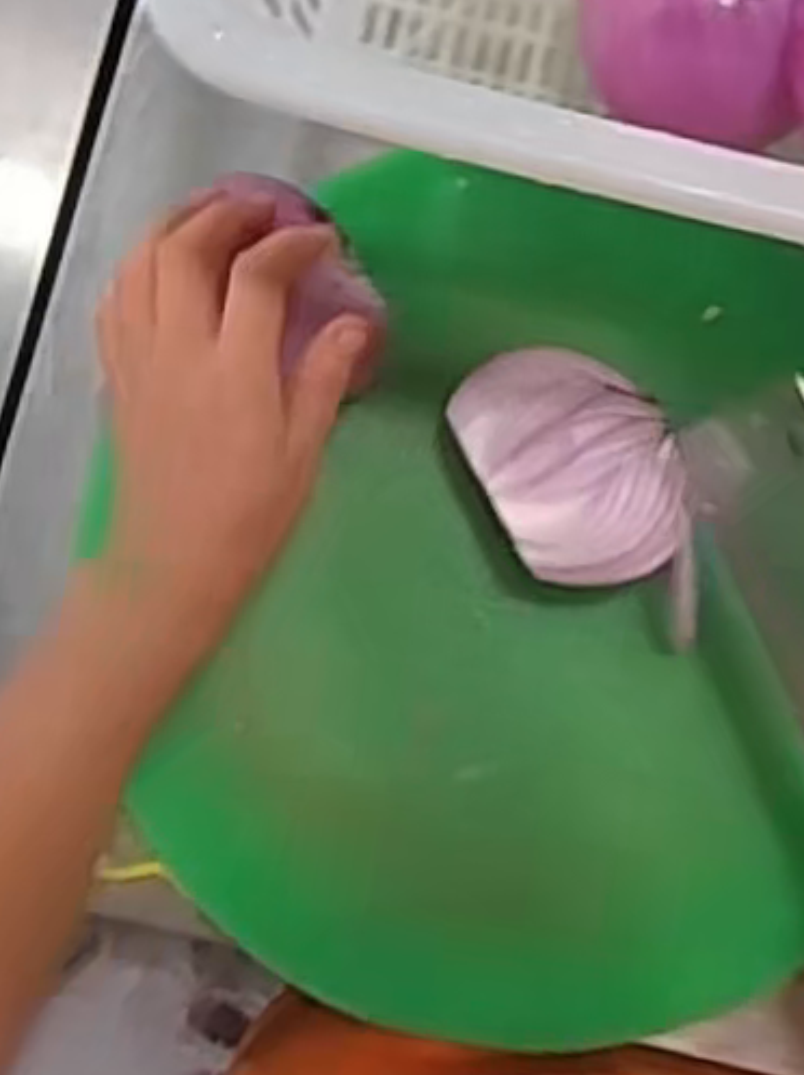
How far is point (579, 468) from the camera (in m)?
0.57
